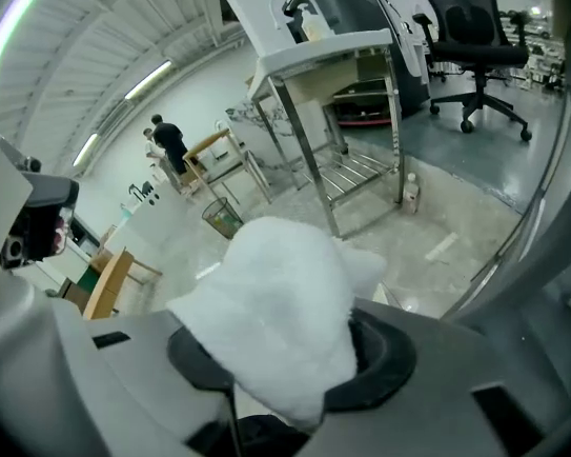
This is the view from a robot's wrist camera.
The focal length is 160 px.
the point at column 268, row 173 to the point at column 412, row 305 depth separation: 1.039 m.
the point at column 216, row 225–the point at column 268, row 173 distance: 0.724 m.
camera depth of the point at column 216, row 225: 1.178 m.
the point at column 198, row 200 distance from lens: 2.555 m.
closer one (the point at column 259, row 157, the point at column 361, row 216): The point at column 361, row 216.
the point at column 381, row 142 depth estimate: 0.696 m.
